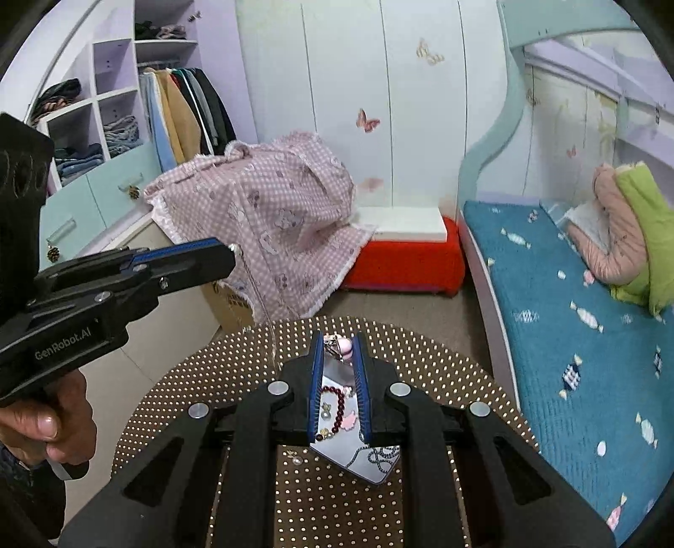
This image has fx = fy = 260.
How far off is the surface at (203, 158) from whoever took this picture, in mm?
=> The surface at (203, 158) has a depth from the camera of 913mm.
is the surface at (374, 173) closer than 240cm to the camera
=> Yep
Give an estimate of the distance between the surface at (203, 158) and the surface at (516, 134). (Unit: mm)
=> Straight-line distance, the surface at (203, 158) to the surface at (516, 134): 1518mm.
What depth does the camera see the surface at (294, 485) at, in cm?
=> The surface at (294, 485) has a depth from the camera of 20.6cm.
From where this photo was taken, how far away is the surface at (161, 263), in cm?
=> In camera coordinates, the surface at (161, 263) has a depth of 9.8cm.
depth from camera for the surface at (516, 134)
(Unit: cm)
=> From the lens, the surface at (516, 134) is about 96.7cm away.
